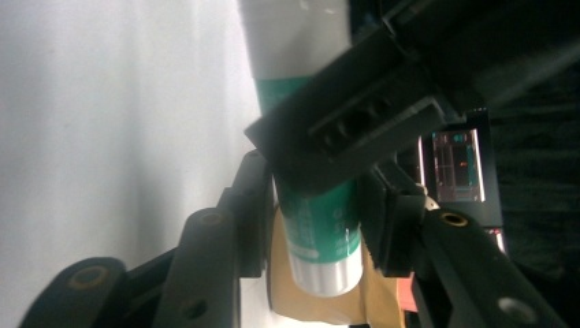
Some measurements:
**Question:** Is the spot at pixel x=197, y=216 more distant from the camera than 3 centimeters? True or false?
**Answer:** True

**Question:** Which one is closer to the lens, the spot at pixel x=32, y=291 or the spot at pixel x=528, y=249, in this image? Use a full sentence.
**Answer:** Between the spot at pixel x=32, y=291 and the spot at pixel x=528, y=249, the lens is nearest to the spot at pixel x=32, y=291.

**Question:** Can you tell how much farther the camera is from the spot at pixel x=379, y=312 than from the spot at pixel x=26, y=135? Use a full sentence.
**Answer:** Subtracting the depth of the spot at pixel x=26, y=135 from that of the spot at pixel x=379, y=312 gives 9 centimeters.

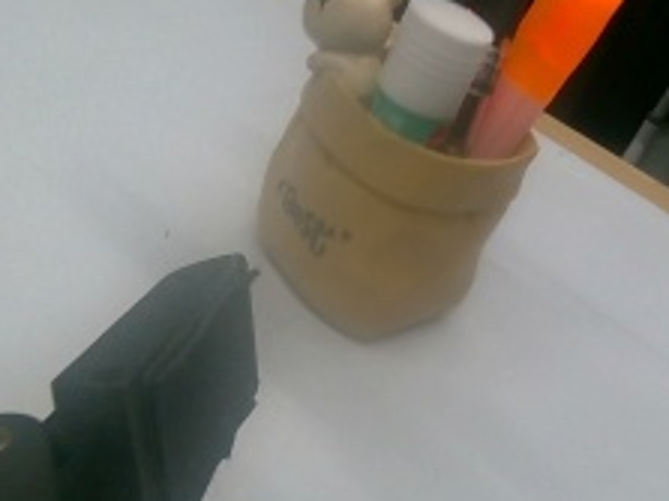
**Question:** Is the spot at pixel x=88, y=412 more distant from the camera than 4 centimeters? True or false?
**Answer:** True

**Question:** Which one is closer to the lens, the spot at pixel x=16, y=349 or the spot at pixel x=607, y=79, in this image? Use a full sentence.
**Answer:** Between the spot at pixel x=16, y=349 and the spot at pixel x=607, y=79, the lens is nearest to the spot at pixel x=16, y=349.

**Question:** Can you tell how much farther the camera is from the spot at pixel x=73, y=4 than from the spot at pixel x=508, y=460? Use a full sentence.
**Answer:** Subtracting the depth of the spot at pixel x=508, y=460 from that of the spot at pixel x=73, y=4 gives 17 centimeters.

